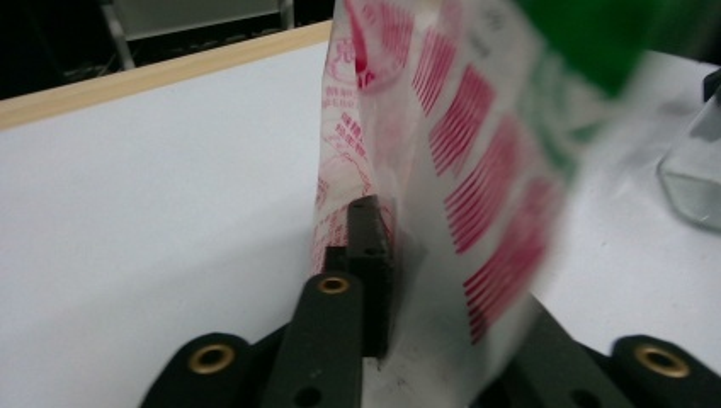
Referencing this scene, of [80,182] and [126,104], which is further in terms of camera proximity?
[126,104]

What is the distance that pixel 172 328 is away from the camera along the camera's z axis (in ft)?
0.556

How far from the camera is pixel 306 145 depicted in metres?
0.284

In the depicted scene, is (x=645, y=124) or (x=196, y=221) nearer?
(x=196, y=221)

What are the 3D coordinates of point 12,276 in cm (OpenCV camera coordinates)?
(-17.5, 3.6, 18.5)

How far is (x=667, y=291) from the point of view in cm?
20.5

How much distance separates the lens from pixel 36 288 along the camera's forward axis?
0.182 m

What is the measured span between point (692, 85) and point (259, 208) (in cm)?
50.2

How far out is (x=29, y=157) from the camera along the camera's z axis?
0.812 feet

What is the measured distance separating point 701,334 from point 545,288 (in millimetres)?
78

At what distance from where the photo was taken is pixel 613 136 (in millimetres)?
324

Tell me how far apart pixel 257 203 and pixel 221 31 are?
206.5 centimetres

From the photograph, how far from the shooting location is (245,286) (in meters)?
0.190

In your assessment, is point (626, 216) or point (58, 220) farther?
point (626, 216)

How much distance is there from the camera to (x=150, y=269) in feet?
0.636

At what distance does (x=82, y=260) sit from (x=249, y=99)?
0.185 meters

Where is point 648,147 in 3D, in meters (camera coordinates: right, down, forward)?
(0.250, -0.050, 0.318)
